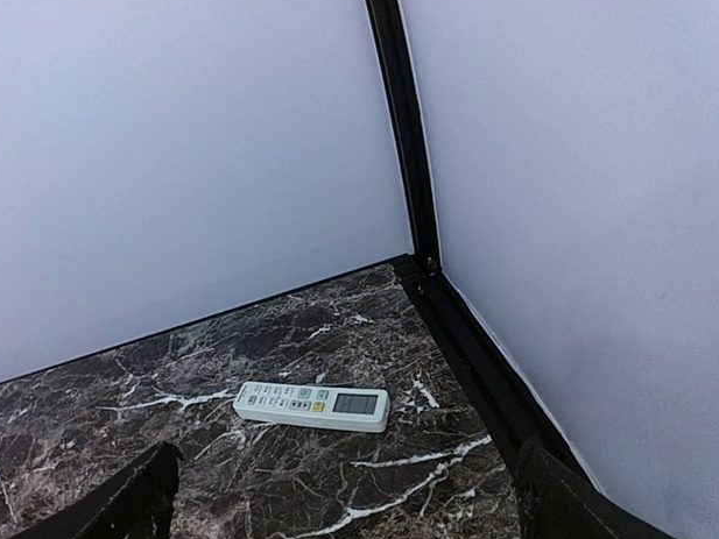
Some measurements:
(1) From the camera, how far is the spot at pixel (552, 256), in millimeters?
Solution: 279 millimeters
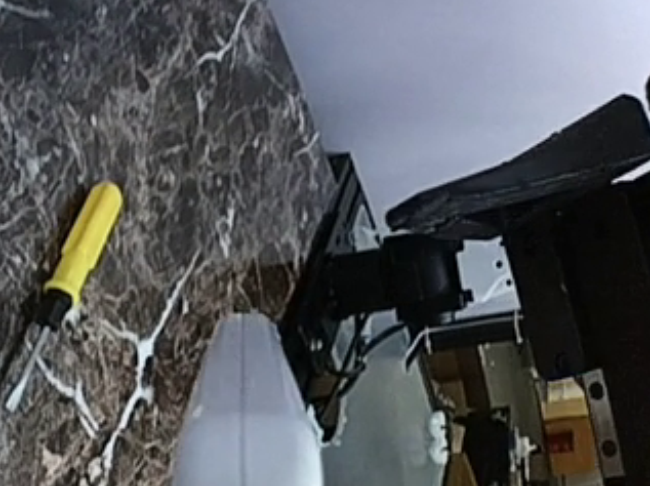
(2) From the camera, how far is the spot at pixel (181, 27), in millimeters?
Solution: 514 millimeters
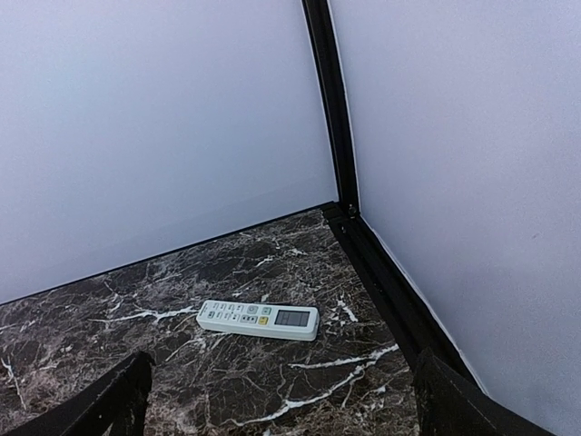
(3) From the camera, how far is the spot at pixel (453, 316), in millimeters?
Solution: 302 millimeters
